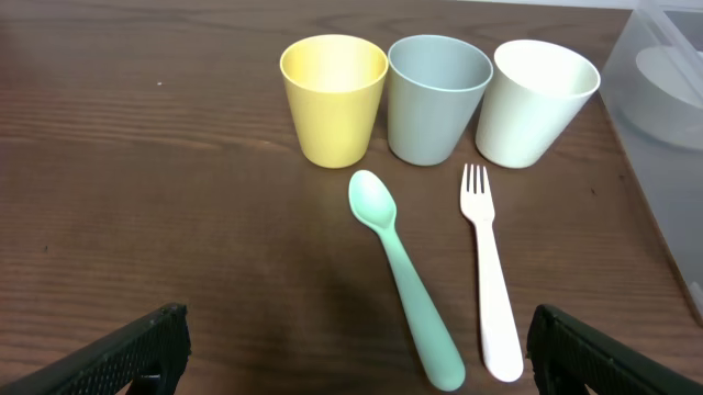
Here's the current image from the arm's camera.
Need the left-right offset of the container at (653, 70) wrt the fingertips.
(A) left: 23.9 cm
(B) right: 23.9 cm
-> B
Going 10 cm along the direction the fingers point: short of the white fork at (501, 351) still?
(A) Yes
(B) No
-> B
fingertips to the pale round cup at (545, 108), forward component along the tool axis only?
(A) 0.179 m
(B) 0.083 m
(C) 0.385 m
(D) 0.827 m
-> A
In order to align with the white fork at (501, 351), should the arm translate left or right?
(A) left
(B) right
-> B
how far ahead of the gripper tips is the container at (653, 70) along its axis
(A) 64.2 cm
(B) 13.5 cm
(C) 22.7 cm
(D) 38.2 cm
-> C
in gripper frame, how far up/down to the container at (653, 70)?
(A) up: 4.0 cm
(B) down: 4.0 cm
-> A
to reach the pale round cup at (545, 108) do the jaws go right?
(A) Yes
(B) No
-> A
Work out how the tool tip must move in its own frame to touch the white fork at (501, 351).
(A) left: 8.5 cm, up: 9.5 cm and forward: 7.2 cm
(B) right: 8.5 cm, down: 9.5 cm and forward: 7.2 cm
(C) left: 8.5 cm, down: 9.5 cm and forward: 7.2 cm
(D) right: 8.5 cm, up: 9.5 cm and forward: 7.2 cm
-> B
